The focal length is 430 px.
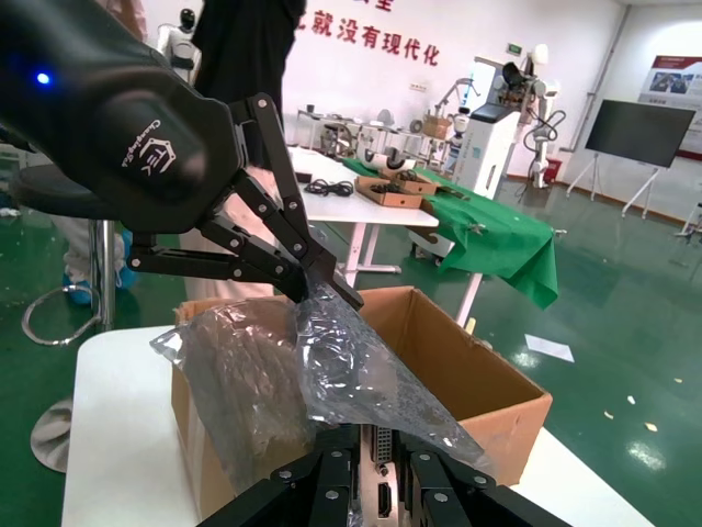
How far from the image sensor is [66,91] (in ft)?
0.602

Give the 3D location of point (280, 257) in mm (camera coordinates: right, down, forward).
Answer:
(-40, -5, 238)

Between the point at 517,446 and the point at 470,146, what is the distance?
9.663ft

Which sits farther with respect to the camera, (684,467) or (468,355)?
(684,467)

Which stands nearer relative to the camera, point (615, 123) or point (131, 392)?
point (131, 392)

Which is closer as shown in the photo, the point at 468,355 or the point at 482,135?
the point at 468,355

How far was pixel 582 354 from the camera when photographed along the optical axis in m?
2.394

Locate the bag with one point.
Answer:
(275,384)

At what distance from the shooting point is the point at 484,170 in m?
3.027

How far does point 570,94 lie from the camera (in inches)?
271.57

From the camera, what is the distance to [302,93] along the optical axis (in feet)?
19.151

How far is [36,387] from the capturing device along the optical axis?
1.456 metres

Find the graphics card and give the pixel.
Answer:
(384,488)

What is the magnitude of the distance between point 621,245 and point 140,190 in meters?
5.728

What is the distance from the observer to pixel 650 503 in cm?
149.5

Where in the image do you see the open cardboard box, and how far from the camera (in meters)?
(483,384), 0.491 meters

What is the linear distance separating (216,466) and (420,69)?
684.2cm

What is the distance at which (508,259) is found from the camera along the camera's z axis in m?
1.837

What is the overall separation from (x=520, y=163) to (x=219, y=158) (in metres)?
6.987

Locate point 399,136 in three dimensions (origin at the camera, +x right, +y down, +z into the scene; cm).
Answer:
(65.9, -183.7, 609.5)
